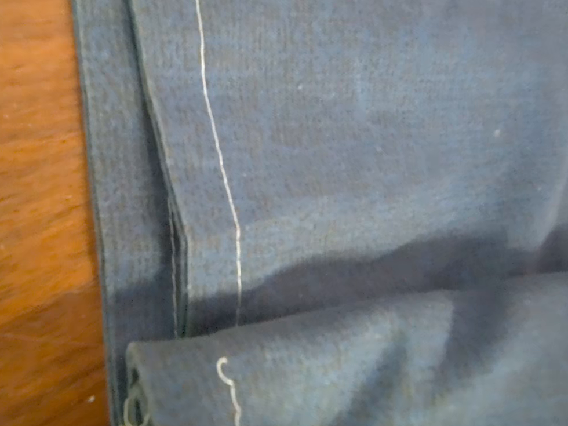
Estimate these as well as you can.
- What's the z-distance of the point at (553, 210) from the camera?
a: 100 mm
b: 175 mm
- b
- Depth order question: does the point at (328, 259) come after the point at (112, 103) going away from the camera?
a: Yes
b: No
- a
- How far is the point at (190, 316) from where the picture was taken?
a: 182 mm
b: 51 mm
c: 96 mm
- c
- what is distance of the point at (317, 419) to the camera
a: 150 mm
b: 101 mm
- b
- Looking at this photo, what's the depth of the point at (328, 410)?
a: 56 mm
b: 104 mm
c: 193 mm
- b
- Would you say the point at (118, 359) lies more than 40 mm from where the camera is?
a: Yes
b: No
- a
- Calculate the distance from the point at (328, 410) to the point at (190, 316).
a: 41 mm
b: 67 mm
- a
